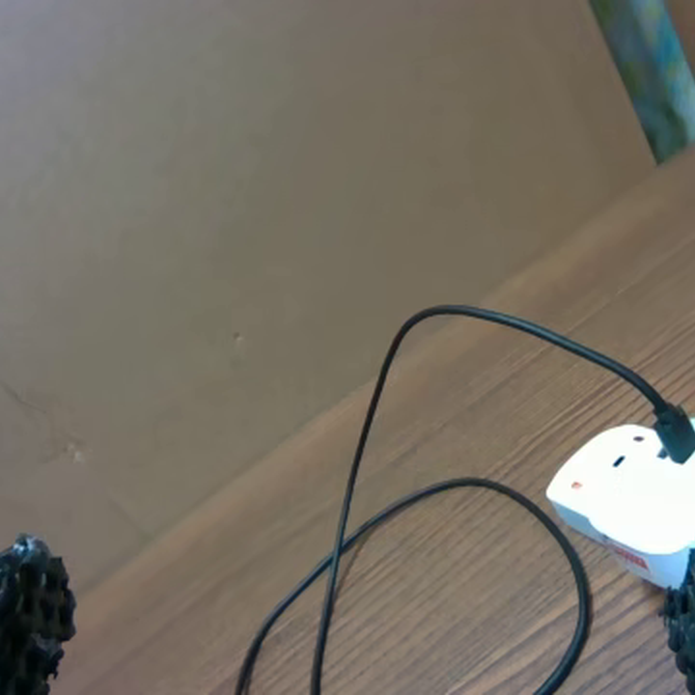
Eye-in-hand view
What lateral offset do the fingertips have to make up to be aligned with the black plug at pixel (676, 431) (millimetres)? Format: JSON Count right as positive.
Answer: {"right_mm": 120}
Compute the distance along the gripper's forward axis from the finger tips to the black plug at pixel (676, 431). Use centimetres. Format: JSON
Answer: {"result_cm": 14.6}
